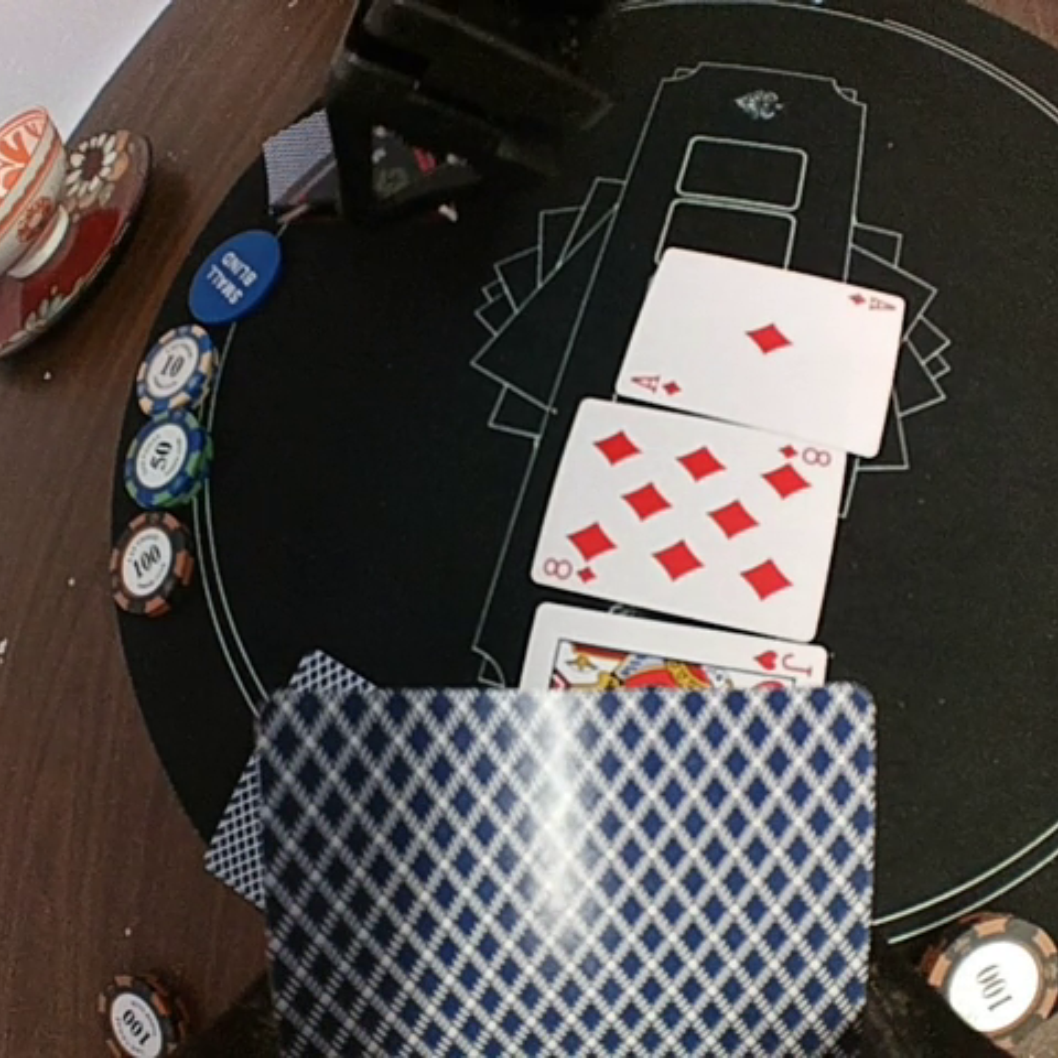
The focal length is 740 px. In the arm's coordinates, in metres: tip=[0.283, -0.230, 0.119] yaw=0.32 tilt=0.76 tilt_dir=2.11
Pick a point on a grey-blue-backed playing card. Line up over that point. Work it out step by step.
Grey-blue-backed playing card: at (512, 871)
Where the gripper would land: (591, 935)
Gap right in the image ≈ 0.001 m
Gap up in the image ≈ 0.013 m
Image right, in the arm's axes = (cos(yaw), sin(yaw)) = (cos(0.32), sin(0.32)) = (0.949, 0.315)
Image up, in the arm's axes = (-sin(yaw), cos(yaw)) = (-0.315, 0.949)
Move = gap right · image right + gap up · image up = 0.001 · (0.949, 0.315) + 0.013 · (-0.315, 0.949) = (-0.003, 0.013) m
Goal = tip + move = (0.283, -0.230) + (-0.003, 0.013) = (0.280, -0.217) m
Distance to move = √((-0.003)² + 0.013²) = 0.013 m
Lined up to begin with (within 0.02 m)? 0.013 < 0.02, so yes
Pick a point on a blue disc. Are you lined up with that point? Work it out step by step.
Blue disc: at (239, 274)
Where the gripper would land: (591, 935)
Gap right in the image ≈ -0.172 m
Gap up in the image ≈ 0.220 m
Image right, in the arm's axes = (cos(yaw), sin(yaw)) = (cos(0.32), sin(0.32)) = (0.949, 0.315)
Image up, in the arm's axes = (-sin(yaw), cos(yaw)) = (-0.315, 0.949)
Move = gap right · image right + gap up · image up = -0.172 · (0.949, 0.315) + 0.220 · (-0.315, 0.949) = (-0.233, 0.155) m
Goal = tip + move = (0.283, -0.230) + (-0.233, 0.155) = (0.050, -0.075) m
Distance to move = √((-0.233)² + 0.155²) = 0.280 m
Lined up (within 0.02 m)? 0.280 ≥ 0.02, so no
